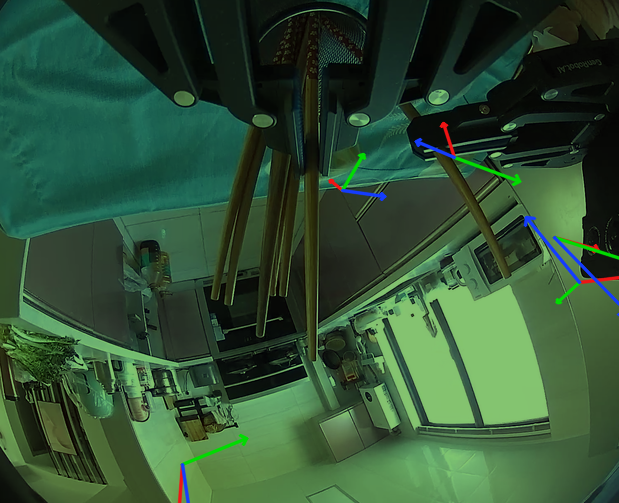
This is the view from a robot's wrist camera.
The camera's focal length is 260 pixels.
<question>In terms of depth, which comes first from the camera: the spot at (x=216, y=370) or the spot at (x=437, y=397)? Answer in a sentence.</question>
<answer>It looks like the spot at (x=437, y=397) is nearer.</answer>
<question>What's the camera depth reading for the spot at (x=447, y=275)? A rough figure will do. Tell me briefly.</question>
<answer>Roughly 5 feet from the viewpoint.</answer>
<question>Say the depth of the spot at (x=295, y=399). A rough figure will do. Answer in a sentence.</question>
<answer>It's roughly 8 feet from the lens.</answer>
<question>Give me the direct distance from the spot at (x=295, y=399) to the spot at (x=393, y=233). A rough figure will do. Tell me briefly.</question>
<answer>roughly 8 feet</answer>
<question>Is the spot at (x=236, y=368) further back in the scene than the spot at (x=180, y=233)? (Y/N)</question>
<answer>Y</answer>
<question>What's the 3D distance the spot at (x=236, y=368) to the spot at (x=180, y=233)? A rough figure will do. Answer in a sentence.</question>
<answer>I'd say 5 feet.</answer>
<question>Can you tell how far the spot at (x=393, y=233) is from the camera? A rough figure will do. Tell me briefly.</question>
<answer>Roughly 4 feet.</answer>
